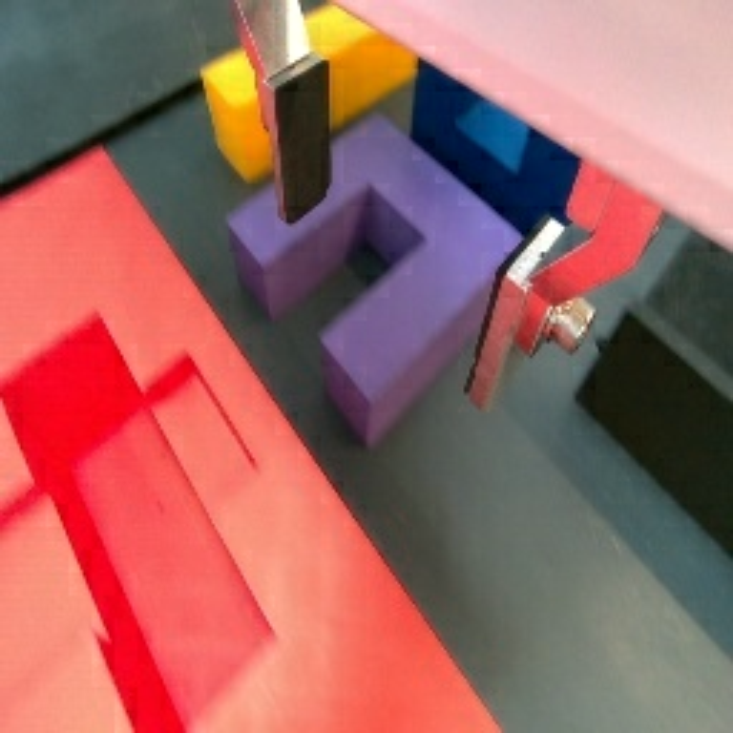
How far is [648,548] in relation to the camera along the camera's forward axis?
0.582 ft

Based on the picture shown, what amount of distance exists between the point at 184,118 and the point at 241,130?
0.07 meters

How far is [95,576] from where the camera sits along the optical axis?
0.447 ft

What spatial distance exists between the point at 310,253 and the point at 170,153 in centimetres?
12.5

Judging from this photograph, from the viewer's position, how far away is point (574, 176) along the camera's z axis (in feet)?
0.65

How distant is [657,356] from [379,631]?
0.13 metres

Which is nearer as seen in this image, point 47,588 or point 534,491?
point 47,588

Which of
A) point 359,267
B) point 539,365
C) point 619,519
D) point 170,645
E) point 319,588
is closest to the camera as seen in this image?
point 319,588

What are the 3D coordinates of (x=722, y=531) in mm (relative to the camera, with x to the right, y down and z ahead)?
(143, 48, 174)

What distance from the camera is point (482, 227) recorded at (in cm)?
21.0

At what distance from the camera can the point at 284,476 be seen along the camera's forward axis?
13.0 centimetres

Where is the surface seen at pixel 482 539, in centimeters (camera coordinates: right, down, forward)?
(5.0, 5.1, 17.8)

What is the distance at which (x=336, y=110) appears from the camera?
0.28 m

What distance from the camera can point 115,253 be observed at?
165mm

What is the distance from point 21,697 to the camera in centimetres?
10.5

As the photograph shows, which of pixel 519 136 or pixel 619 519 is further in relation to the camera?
pixel 519 136

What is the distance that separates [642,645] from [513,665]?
0.160 ft

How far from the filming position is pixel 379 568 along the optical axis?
11.9cm

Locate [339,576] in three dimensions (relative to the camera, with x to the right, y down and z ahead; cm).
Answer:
(-0.5, 4.1, 11.8)

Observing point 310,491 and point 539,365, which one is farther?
point 539,365

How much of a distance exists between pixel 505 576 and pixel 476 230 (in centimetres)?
11.5

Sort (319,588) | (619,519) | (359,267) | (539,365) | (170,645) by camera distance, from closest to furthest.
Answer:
(319,588) → (170,645) → (619,519) → (539,365) → (359,267)

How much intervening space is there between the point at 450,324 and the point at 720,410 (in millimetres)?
98
